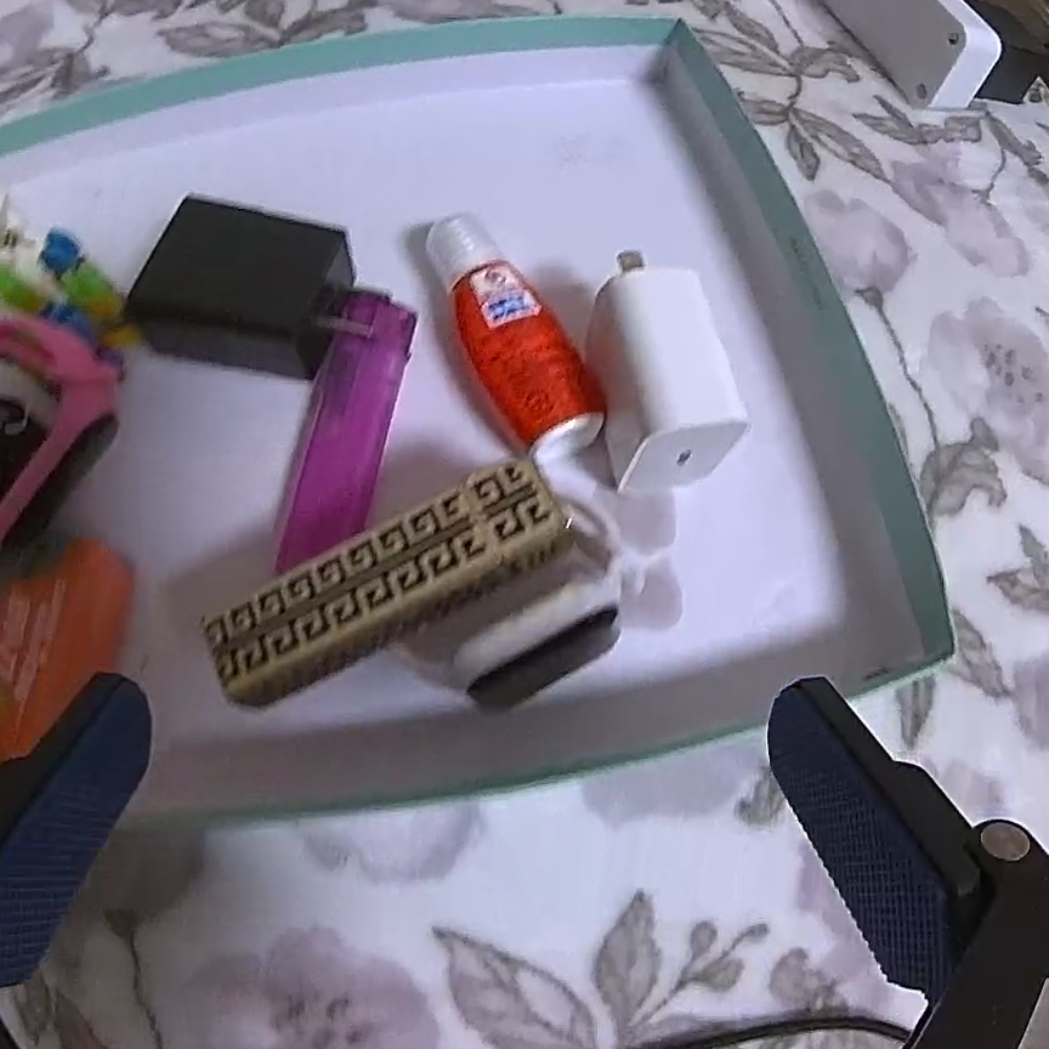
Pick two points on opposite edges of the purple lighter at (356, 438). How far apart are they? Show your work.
Physical size ~ 2.3 cm
Opposite edges: (302, 426), (387, 445)
Size in pixels = sqrt((387 - 302)**2 + (445 - 426)**2) = 87 px
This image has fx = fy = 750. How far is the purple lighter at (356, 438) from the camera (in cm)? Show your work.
Depth = focal length * physical size / size in pixels = 750 * 2.3 / 87 = 19.8 cm
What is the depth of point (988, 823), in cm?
6.3
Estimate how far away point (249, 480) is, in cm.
19.5
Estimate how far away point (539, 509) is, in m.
0.148
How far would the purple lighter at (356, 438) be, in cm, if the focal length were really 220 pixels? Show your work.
Depth = focal length * physical size / size in pixels = 220 * 2.3 / 87 = 5.8 cm
